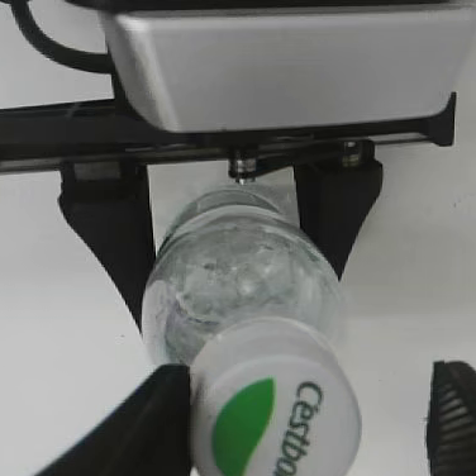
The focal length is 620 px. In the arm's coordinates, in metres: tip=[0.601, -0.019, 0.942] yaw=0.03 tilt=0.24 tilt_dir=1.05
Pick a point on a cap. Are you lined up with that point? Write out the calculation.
Cap: at (277, 423)
Where the gripper would land: (314, 410)
Gap right in the picture ≈ -0.008 m
Gap up in the picture ≈ 0.003 m
Picture right, in the arm's axes = (cos(yaw), sin(yaw)) = (cos(0.03), sin(0.03)) = (1.000, 0.030)
Picture up, in the arm's axes = (-sin(yaw), cos(yaw)) = (-0.030, 1.000)
Move = gap right · picture right + gap up · picture up = -0.008 · (1.000, 0.030) + 0.003 · (-0.030, 1.000) = (-0.008, 0.003) m
New position = tip + move = (0.601, -0.019) + (-0.008, 0.003) = (0.593, -0.016) m
Distance to move = √((-0.008)² + 0.003²) = 0.009 m
Lined up (within 0.02 m)? 0.009 < 0.02, so yes
